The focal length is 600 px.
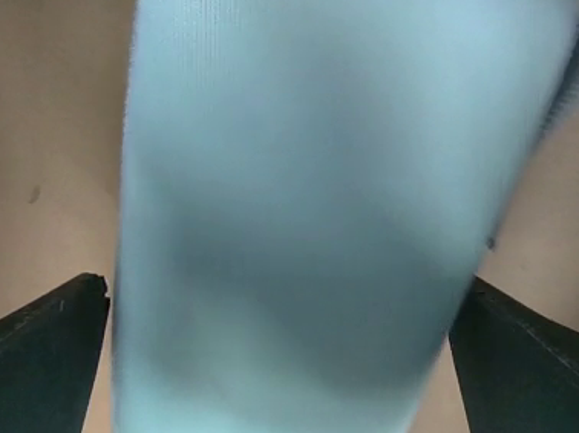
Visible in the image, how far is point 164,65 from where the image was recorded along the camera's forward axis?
97 mm

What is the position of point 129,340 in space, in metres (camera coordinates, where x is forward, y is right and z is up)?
(0.127, -0.034, -0.026)

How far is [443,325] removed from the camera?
11.9 cm

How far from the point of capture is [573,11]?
0.09 m

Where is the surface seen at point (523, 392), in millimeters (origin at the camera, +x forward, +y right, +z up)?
(98, 38, -29)

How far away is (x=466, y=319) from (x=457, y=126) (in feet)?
0.16

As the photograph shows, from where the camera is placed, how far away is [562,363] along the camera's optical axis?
0.283 ft

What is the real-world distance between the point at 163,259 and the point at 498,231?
0.289 ft

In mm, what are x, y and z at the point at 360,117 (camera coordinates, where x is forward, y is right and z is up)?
(94, 11, 16)

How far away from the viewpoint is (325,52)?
0.298ft

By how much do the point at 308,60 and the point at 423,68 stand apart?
1.7cm

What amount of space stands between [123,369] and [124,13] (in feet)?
0.27

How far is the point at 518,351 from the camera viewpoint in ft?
0.33

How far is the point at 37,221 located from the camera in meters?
0.17

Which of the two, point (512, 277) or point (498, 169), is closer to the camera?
point (498, 169)

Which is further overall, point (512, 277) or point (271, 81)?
point (512, 277)

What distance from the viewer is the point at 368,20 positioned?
0.09 metres

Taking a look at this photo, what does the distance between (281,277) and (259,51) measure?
4.1 cm

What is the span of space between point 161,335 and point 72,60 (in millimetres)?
72

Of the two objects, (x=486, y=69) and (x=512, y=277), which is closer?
(x=486, y=69)

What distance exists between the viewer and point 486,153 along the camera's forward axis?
0.10 meters
